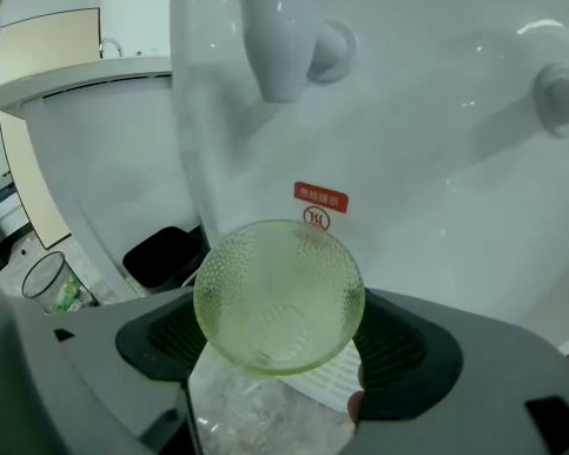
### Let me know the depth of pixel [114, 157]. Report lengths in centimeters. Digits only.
33.4

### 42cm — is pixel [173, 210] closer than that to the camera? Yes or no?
no

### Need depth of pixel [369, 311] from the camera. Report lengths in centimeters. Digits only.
7.5

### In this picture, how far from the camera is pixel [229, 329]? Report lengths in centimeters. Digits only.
6.9

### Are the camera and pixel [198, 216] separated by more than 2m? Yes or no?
no

